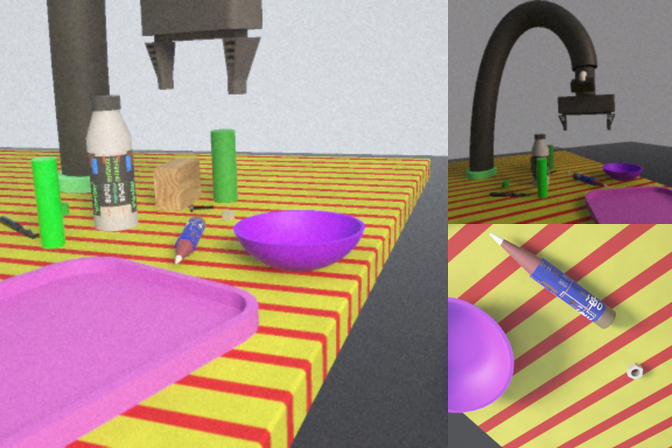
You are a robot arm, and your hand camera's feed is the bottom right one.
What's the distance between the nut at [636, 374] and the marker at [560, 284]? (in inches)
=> 4.5 in
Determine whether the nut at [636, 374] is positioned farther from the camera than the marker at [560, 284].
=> yes
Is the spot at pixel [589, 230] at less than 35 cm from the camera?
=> yes
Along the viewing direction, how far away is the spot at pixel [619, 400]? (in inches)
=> 11.4 in
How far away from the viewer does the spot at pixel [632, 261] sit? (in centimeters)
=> 23.3 cm
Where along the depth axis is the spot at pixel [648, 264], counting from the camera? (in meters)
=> 0.234 m
